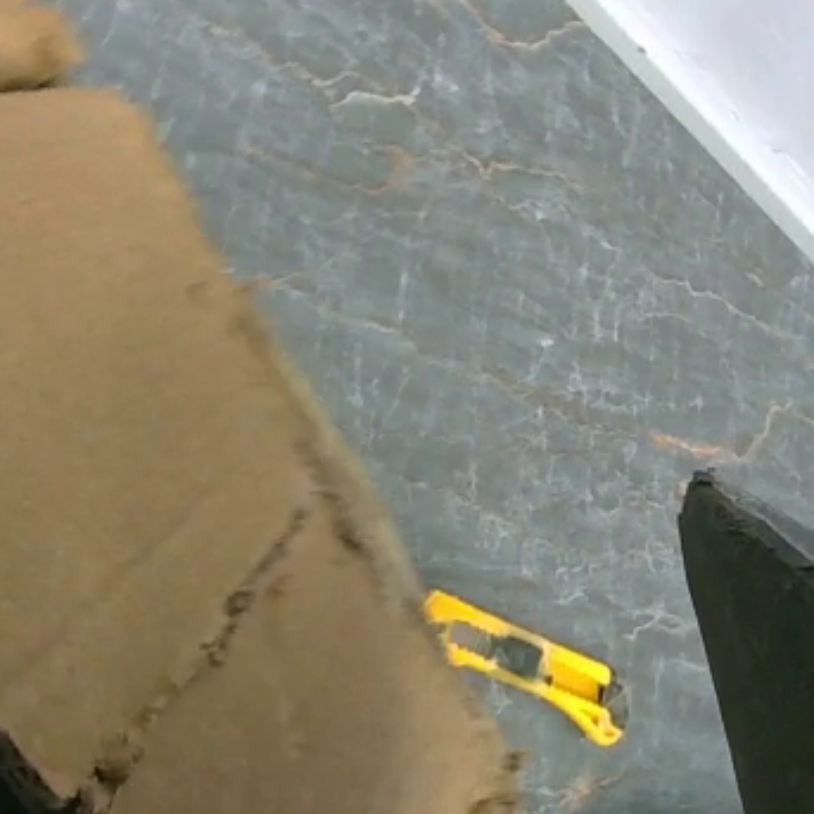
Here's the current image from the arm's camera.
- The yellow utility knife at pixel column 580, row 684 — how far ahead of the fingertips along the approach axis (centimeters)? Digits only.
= 7.7
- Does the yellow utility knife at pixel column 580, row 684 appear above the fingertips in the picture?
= no
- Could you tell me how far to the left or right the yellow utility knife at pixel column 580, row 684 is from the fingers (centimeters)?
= right: 6.4
